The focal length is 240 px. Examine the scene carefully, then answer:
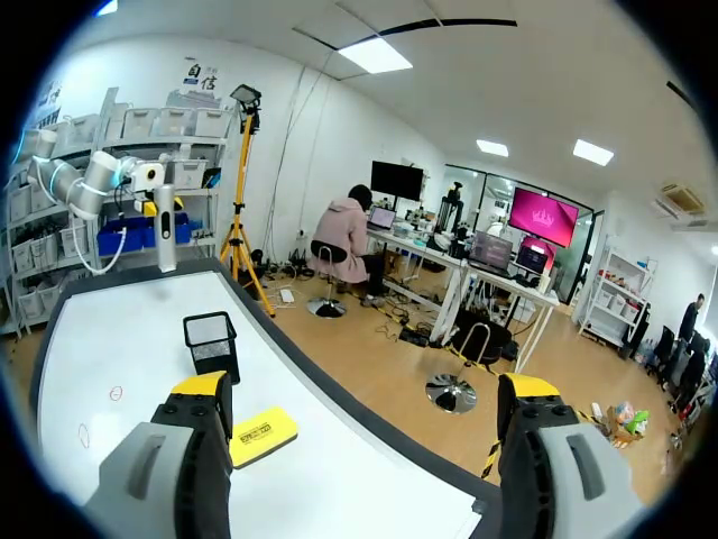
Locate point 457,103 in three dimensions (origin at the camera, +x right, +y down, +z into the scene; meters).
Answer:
(1.315, -2.440, 2.530)

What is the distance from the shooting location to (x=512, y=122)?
7.958 feet

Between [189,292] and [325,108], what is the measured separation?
306.6 cm

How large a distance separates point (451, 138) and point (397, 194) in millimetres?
2882

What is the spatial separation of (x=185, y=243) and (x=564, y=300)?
6331mm

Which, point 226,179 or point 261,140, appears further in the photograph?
point 261,140

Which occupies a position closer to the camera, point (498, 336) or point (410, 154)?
point (498, 336)

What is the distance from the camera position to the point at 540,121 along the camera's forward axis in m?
1.986

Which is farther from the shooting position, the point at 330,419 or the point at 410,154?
the point at 410,154

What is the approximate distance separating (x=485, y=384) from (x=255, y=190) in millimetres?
2934

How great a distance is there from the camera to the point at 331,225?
5.925 ft

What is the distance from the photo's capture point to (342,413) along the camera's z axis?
31.6cm

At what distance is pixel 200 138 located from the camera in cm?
129.3

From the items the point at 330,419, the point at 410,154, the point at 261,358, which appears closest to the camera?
the point at 330,419

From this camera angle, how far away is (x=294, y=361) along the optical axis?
40.8cm

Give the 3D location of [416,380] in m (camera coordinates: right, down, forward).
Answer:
(0.356, 0.719, 1.486)

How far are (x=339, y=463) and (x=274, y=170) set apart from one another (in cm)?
284.2

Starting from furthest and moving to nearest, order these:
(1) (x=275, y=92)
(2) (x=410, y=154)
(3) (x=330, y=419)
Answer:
(2) (x=410, y=154), (1) (x=275, y=92), (3) (x=330, y=419)

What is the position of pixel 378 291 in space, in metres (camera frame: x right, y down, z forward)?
(0.148, 0.173, 2.536)

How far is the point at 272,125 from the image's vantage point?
7.116ft

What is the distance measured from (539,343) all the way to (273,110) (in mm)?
4143

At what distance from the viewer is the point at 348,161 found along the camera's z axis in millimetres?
3197

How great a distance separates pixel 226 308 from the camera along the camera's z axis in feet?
1.645
